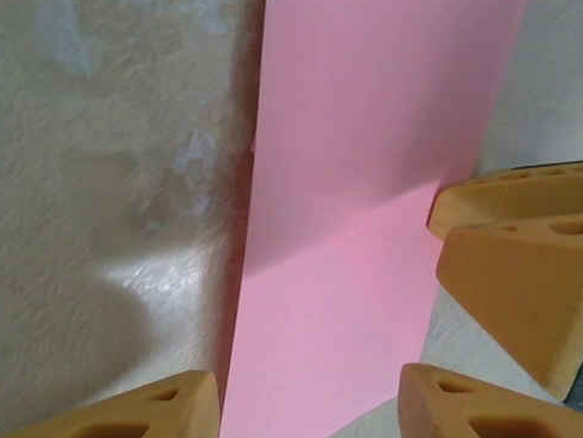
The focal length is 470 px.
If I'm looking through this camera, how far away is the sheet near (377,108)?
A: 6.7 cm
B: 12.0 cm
B: 12.0 cm
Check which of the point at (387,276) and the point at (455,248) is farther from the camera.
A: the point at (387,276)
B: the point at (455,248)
A: the point at (387,276)
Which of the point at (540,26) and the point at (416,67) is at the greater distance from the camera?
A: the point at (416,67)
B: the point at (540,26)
B: the point at (540,26)
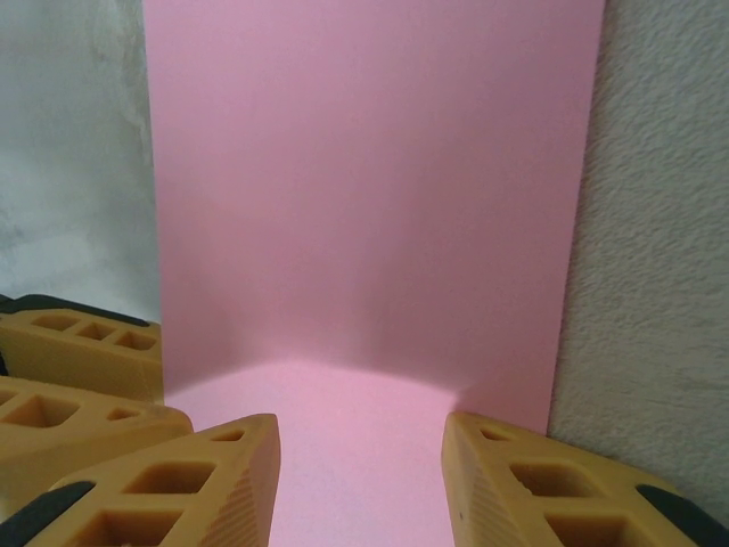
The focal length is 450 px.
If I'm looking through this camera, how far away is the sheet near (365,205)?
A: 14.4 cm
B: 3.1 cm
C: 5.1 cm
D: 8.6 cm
D: 8.6 cm
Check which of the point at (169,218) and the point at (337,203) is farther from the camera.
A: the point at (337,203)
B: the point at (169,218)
B: the point at (169,218)
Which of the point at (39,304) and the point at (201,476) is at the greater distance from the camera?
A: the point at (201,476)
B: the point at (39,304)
B: the point at (39,304)
